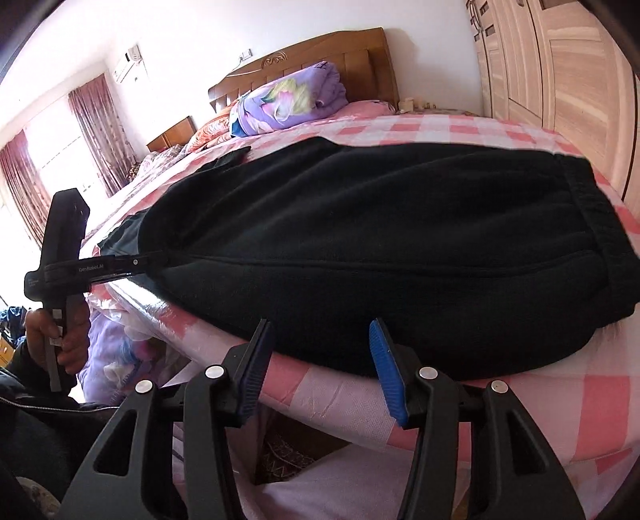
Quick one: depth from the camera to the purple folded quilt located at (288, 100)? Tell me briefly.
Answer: Depth: 1.103m.
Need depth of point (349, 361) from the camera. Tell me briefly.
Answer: Looks like 0.126m.
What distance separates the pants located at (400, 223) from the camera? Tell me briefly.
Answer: About 0.167m from the camera.
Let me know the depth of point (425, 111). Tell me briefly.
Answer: 1.271m from the camera.
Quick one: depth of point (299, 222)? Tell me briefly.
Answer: Around 0.204m.
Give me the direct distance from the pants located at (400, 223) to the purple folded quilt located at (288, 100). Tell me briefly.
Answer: Around 1.288m.
